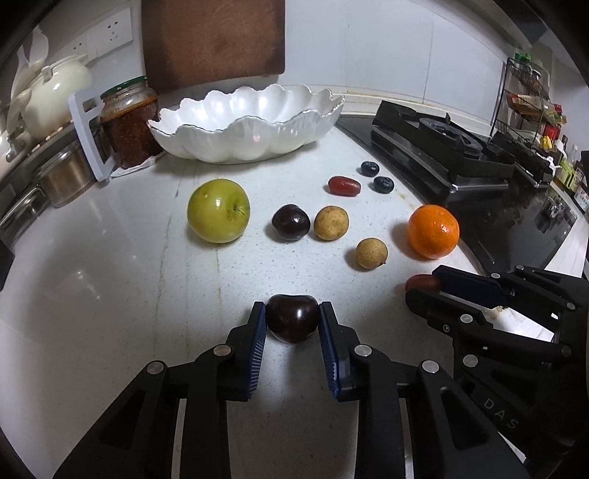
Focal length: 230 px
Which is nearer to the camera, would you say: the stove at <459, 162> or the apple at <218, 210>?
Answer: The apple.
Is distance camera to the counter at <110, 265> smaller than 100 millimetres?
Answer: No.
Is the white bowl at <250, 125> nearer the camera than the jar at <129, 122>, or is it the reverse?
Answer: The white bowl.
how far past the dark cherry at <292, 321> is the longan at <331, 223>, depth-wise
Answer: About 53 millimetres.
